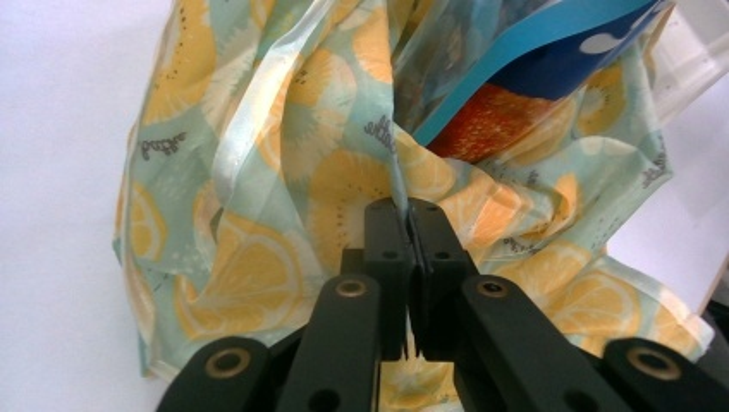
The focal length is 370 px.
Input: So is point (21, 212) further from the camera than 280 mm, would you say?
Output: No.
Input: How far back from the lens is the pouch @ (557, 52)? Use a full sentence.
Output: The estimated depth of the pouch @ (557, 52) from the camera is 105 mm.
Input: Please report the distance between the lens and the fabric @ (258, 172). Use a full sentence.
Output: The fabric @ (258, 172) has a depth from the camera of 91 mm.
Input: Depth difference? point (69, 127) vs. point (301, 60). Use a full sentence.
Output: From the viewpoint, point (69, 127) is farther than point (301, 60) by approximately 60 mm.
Input: How far from the fabric @ (258, 172) is the pouch @ (557, 52)? Tell me briefly.
Output: Straight-line distance, the pouch @ (557, 52) to the fabric @ (258, 172): 89 mm.
